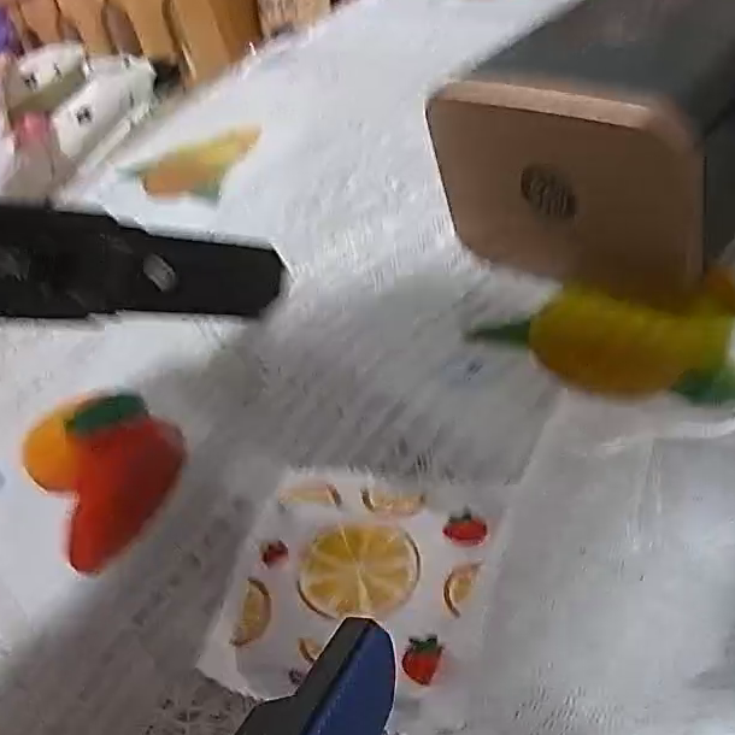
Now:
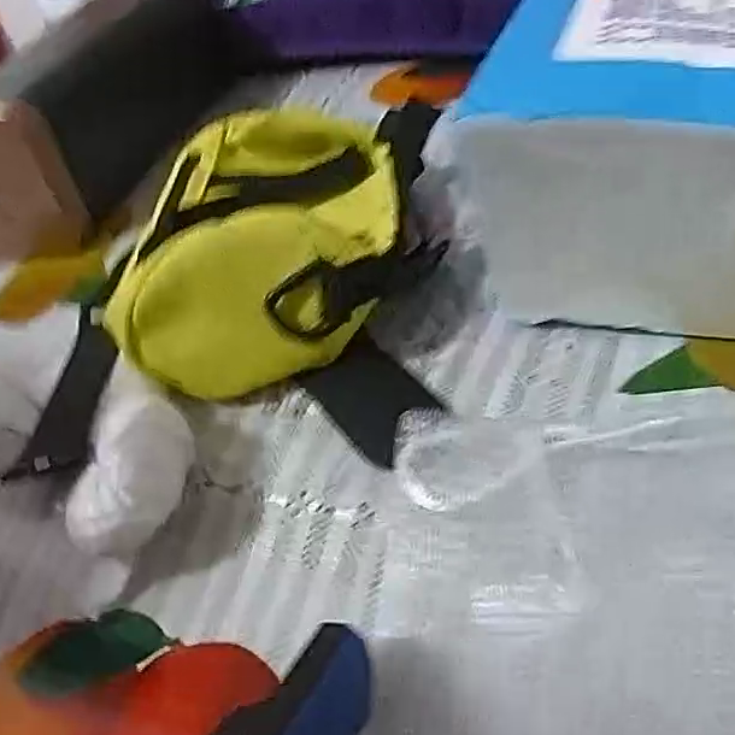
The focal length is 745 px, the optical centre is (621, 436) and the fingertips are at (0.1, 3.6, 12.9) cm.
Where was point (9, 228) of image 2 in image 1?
[566, 245]
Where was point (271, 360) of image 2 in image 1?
out of view
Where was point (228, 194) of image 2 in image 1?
out of view
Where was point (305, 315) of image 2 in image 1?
out of view
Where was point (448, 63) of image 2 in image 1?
out of view
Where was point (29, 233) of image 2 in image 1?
[586, 256]
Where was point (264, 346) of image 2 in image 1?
out of view
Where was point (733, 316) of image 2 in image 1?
out of view
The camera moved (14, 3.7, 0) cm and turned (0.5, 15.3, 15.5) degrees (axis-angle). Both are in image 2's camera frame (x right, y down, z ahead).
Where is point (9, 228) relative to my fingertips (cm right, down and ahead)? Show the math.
Match in image 1: (566, 245)
Lens distortion: too large to triangulate
Estimated depth ≈ 19.2 cm
Right of the camera ≈ -22.1 cm
Down from the camera ≈ -7.5 cm
From the fingertips = (right, down, depth) − fingertips = (-22.1, -7.5, 19.2) − (0.1, 3.6, 12.9) = (-22.2, -11.1, 6.3) cm
Between the fingers? no
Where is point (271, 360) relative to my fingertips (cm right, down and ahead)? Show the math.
Match in image 1: out of view, so can't triangulate
Estimated depth ≈ 14.9 cm
Right of the camera ≈ -7.6 cm
Down from the camera ≈ -1.7 cm
From the fingertips = (right, down, depth) − fingertips = (-7.6, -1.7, 14.9) − (0.1, 3.6, 12.9) = (-7.7, -5.3, 2.0) cm
Between the fingers? no
